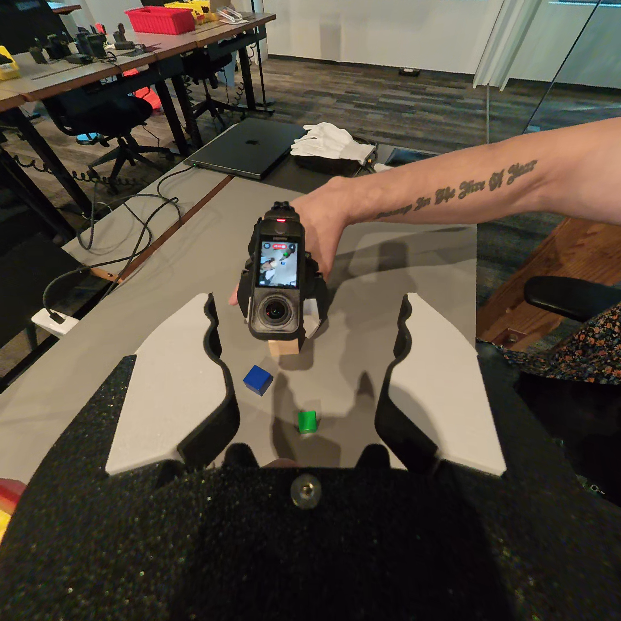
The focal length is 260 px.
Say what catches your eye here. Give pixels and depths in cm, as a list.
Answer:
- closed dark laptop (248, 147): 71.9 cm
- bare forearm (437, 191): 30.4 cm
- blue cube (258, 379): 32.6 cm

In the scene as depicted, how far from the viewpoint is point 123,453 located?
0.058m

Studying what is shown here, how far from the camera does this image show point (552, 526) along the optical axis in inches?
1.88

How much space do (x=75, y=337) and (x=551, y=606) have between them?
1.715 feet

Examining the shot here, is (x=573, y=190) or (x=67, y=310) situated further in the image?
(x=67, y=310)

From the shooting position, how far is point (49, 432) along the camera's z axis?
31.3 centimetres

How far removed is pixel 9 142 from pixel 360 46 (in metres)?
4.648

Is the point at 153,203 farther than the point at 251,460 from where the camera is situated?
Yes

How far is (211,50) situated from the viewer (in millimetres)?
1958

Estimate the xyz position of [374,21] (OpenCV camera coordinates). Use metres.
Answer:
(0.917, -4.127, 3.721)

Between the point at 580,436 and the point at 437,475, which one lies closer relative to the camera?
the point at 437,475

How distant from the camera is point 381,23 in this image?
3.713 meters

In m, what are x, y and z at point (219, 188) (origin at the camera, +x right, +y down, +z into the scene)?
(-0.222, -0.297, 0.634)

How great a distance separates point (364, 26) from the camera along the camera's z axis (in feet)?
12.421

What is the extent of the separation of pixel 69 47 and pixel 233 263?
2204mm

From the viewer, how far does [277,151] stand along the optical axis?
70.6 centimetres

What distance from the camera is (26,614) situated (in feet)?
0.127

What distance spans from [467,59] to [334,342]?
212.64 inches
